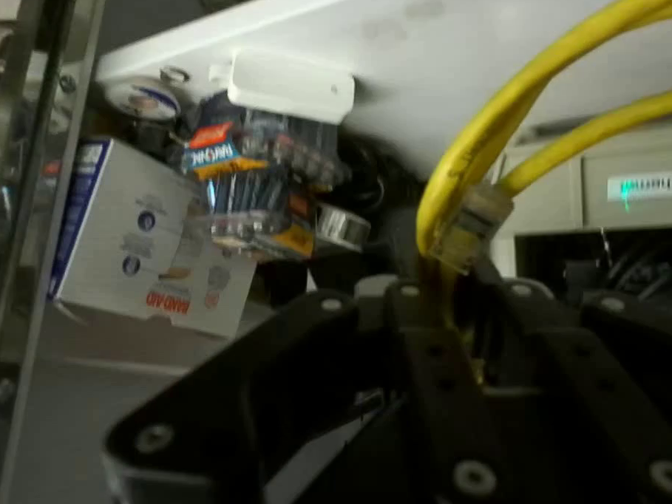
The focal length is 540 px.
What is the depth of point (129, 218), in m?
0.34
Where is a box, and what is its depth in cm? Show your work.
Location: (140, 268)
Endpoints: (64, 218), (224, 250)
Span in the image = sqrt((224 - 64)^2 + (250 - 218)^2) = 163 px
True span ≈ 11.5 cm
Depth = focal length * true span / span in the image = 540 * 11.5 / 163 = 38.1 cm
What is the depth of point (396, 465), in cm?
7.9
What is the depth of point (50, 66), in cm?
31.3
